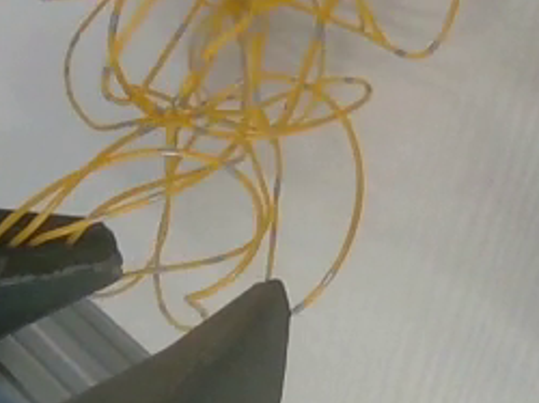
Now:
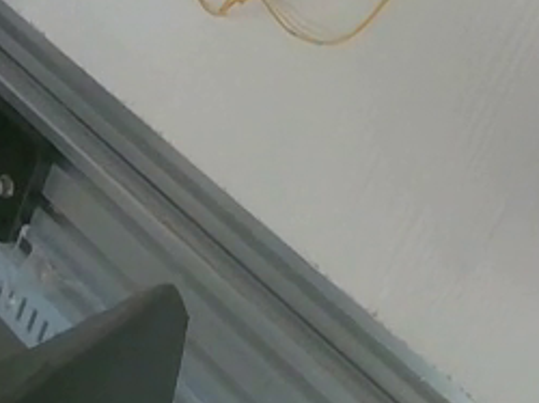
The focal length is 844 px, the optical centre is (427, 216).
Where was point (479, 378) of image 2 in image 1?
out of view
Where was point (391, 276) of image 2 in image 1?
out of view
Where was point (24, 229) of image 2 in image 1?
out of view
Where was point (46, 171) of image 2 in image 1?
out of view
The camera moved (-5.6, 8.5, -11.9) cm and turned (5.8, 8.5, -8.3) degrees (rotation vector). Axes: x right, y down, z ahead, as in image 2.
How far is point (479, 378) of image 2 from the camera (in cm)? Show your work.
Same point in image 1: out of view, so can't triangulate
Depth ≈ 36.0 cm
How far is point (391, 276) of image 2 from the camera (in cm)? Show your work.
Same point in image 1: out of view, so can't triangulate
Depth ≈ 37.6 cm
